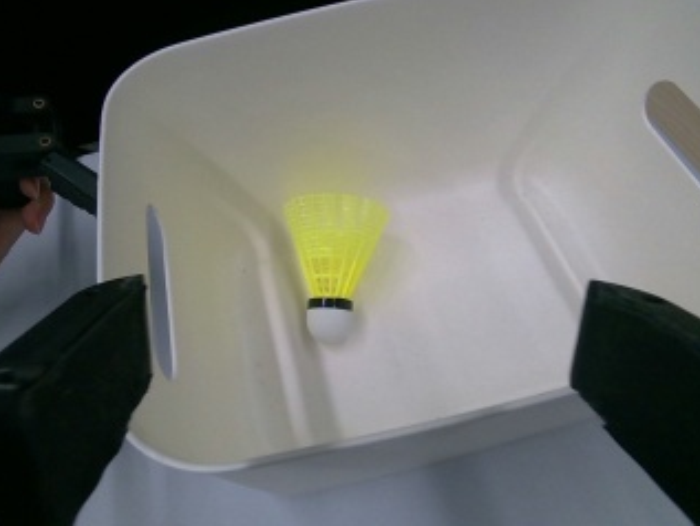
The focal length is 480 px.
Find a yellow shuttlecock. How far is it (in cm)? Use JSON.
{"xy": [332, 261], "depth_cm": 27.3}
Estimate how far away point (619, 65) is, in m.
0.251
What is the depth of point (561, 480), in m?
0.243
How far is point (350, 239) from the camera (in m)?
0.276
